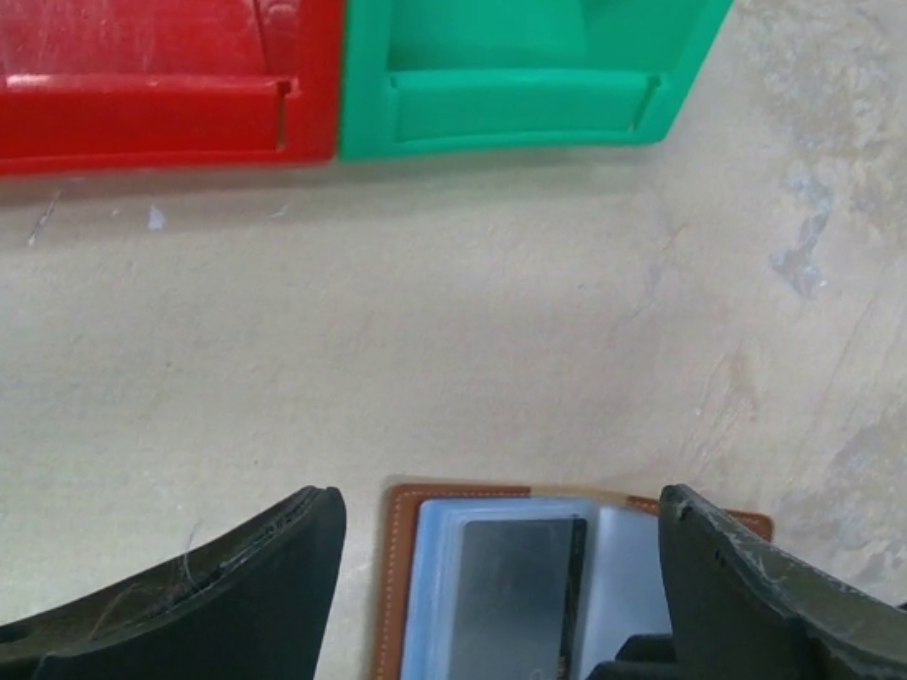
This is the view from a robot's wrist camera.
does the dark VIP card at (521, 553) fall within 20 cm of gripper tips Yes.
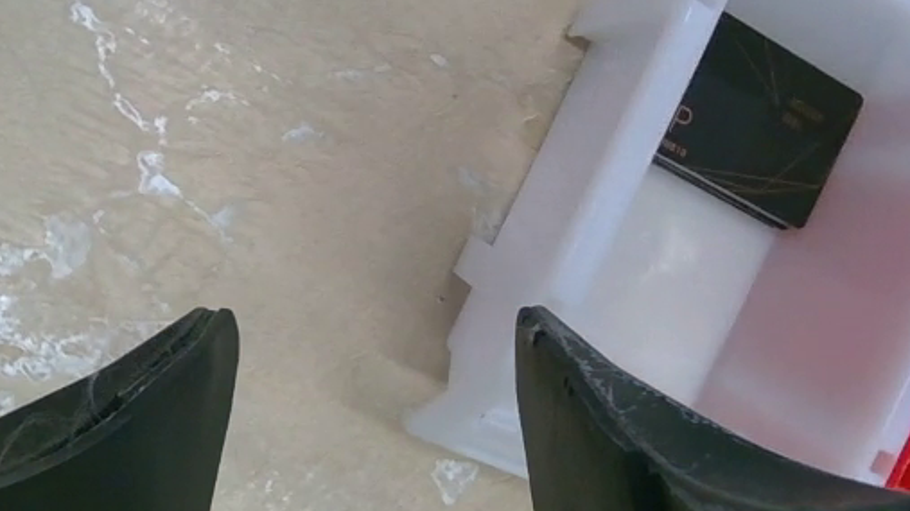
does the white bin at (785, 329) fall within 30 cm of gripper tips Yes.
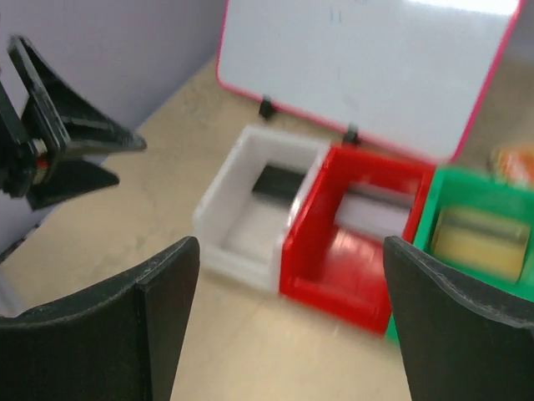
does the white bin at (242, 225) fall within 52 cm of gripper tips Yes.
